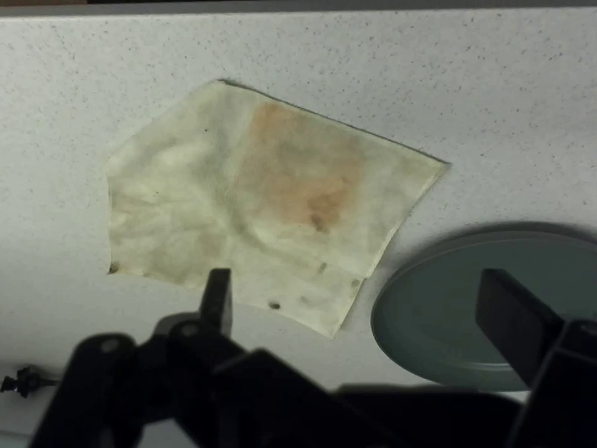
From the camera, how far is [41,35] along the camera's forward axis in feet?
1.152

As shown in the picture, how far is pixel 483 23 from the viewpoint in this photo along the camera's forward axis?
312mm

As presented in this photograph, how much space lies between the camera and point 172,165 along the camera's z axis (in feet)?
1.403

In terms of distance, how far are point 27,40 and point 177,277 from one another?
11.68 inches

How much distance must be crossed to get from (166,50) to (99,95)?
0.082 m

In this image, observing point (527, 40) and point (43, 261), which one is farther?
point (43, 261)

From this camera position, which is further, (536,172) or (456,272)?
(456,272)

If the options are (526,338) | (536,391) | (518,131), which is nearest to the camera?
(536,391)

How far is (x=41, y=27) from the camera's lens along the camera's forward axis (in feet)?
1.135

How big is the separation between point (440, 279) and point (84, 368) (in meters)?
0.429

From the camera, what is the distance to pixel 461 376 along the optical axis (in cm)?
57.4

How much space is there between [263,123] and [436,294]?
262mm

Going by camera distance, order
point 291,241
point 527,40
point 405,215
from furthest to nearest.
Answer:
point 291,241 > point 405,215 > point 527,40

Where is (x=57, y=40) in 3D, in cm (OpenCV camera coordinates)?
(-19.3, -14.7, 35.2)

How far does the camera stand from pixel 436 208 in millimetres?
427

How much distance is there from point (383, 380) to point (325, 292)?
210 millimetres

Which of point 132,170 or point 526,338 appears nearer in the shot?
point 526,338

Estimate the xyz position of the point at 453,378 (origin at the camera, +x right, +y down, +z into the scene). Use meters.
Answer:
(0.188, 0.190, 0.575)

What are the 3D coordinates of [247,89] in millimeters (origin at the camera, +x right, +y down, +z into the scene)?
(-41, -108, 363)

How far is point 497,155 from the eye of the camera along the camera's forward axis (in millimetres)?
382

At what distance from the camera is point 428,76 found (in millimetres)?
342

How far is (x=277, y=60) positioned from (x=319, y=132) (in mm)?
70

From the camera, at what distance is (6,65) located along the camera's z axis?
1.225 feet
